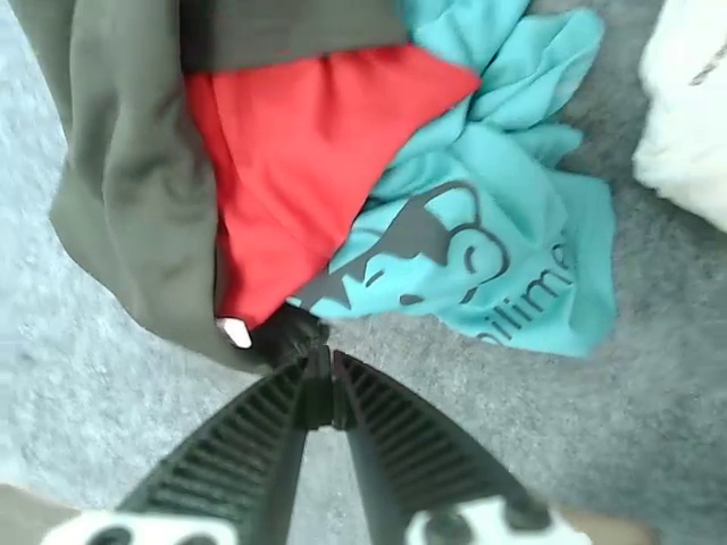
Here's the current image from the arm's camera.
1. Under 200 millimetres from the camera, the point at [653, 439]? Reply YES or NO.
NO
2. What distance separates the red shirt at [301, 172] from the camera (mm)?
195
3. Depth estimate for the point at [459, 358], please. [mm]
252
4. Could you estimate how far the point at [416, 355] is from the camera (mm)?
255
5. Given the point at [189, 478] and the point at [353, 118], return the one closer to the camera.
point at [189, 478]
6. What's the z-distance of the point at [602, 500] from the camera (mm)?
247
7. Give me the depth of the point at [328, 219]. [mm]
202
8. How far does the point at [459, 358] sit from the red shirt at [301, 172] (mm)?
122
